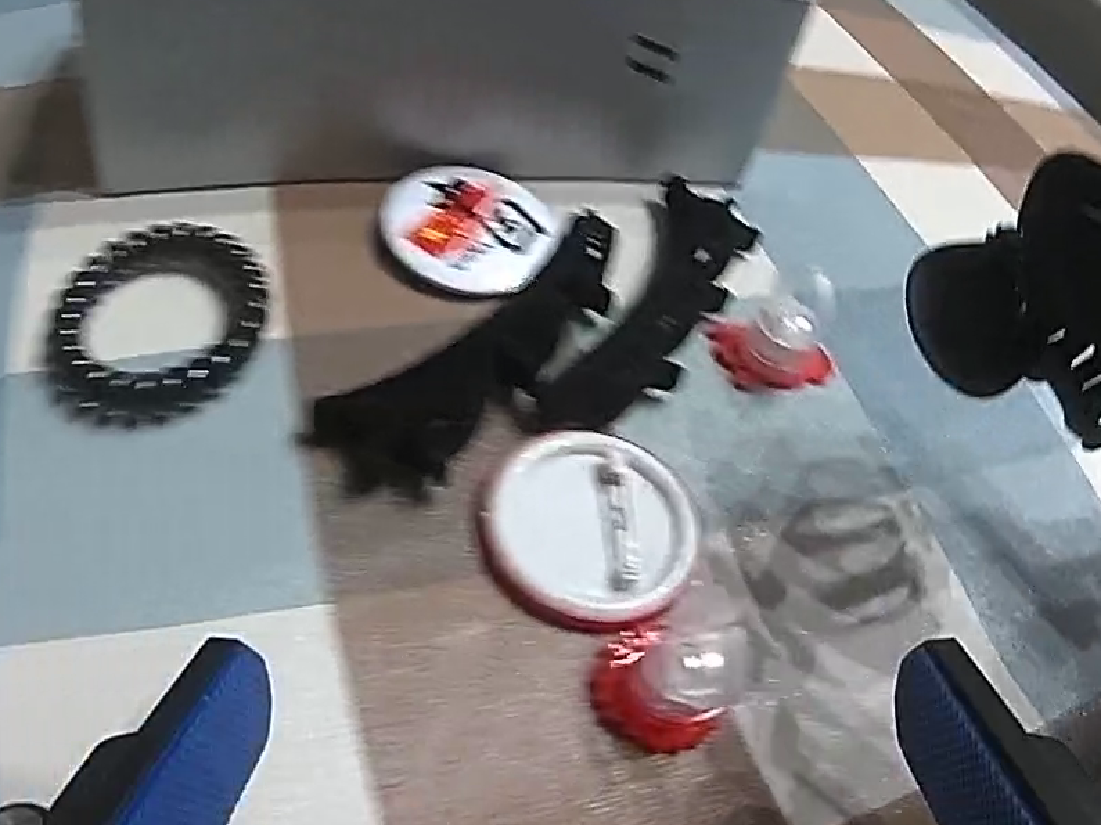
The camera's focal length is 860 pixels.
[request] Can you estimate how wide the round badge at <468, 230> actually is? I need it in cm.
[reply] 4.2 cm
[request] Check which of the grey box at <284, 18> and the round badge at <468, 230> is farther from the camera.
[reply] The round badge
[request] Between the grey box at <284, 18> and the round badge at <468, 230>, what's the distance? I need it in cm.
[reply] 6.7 cm
